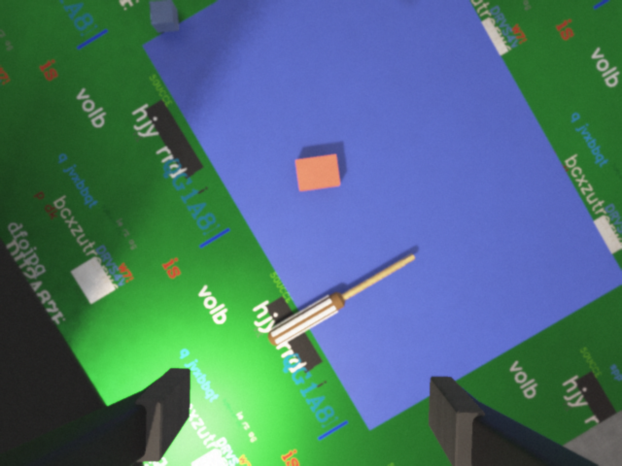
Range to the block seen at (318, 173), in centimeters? Close to 36.8 centimeters.
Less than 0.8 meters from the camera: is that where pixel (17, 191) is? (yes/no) Yes
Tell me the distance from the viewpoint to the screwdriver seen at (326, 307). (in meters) Maybe 0.372 meters.
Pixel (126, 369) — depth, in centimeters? Maybe 38.8 centimeters.
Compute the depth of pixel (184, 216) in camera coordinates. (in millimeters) Roughly 384 millimeters.
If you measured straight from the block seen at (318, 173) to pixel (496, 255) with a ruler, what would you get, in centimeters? The distance is about 17.2 centimeters.
